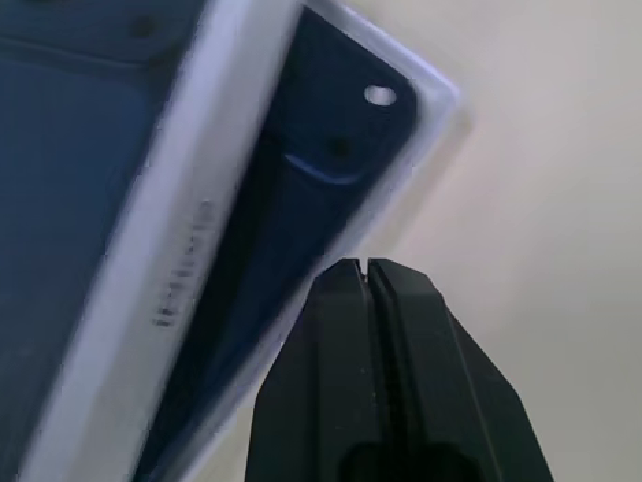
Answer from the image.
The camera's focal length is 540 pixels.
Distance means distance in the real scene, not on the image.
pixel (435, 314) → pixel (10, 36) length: 9 cm
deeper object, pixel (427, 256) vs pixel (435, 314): pixel (427, 256)
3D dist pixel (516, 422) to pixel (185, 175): 6 cm
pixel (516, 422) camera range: 6 cm
